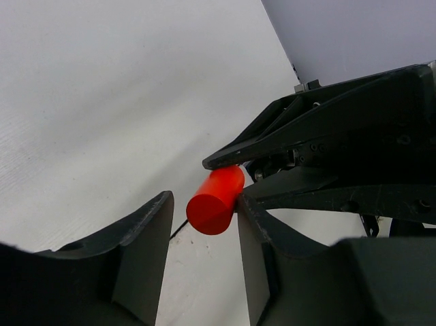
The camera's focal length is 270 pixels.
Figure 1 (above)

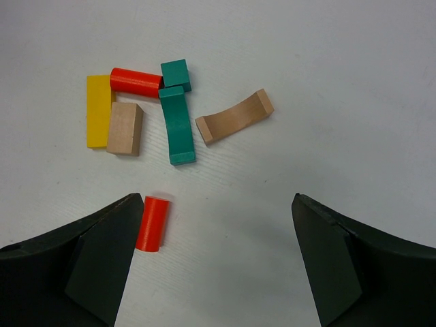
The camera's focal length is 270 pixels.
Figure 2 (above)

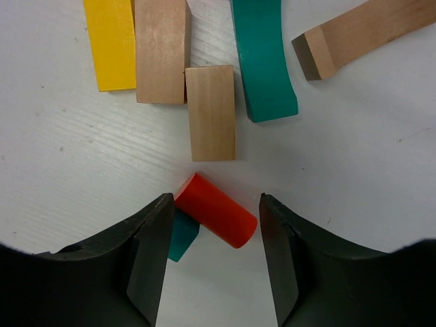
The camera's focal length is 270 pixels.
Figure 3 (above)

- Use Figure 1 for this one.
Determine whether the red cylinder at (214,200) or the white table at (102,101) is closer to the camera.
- The red cylinder.
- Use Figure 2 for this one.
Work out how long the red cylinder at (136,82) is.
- 5.2 cm.
